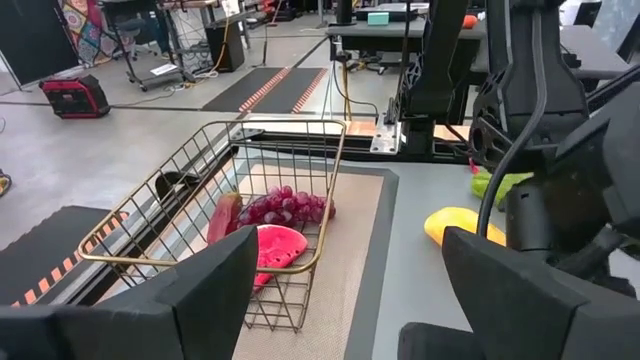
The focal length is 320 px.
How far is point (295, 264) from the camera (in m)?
0.403
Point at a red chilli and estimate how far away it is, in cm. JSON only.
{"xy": [222, 216], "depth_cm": 44.1}
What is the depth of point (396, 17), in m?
0.988
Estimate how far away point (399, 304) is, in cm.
35.4
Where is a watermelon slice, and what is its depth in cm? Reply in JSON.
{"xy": [275, 246], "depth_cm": 40.9}
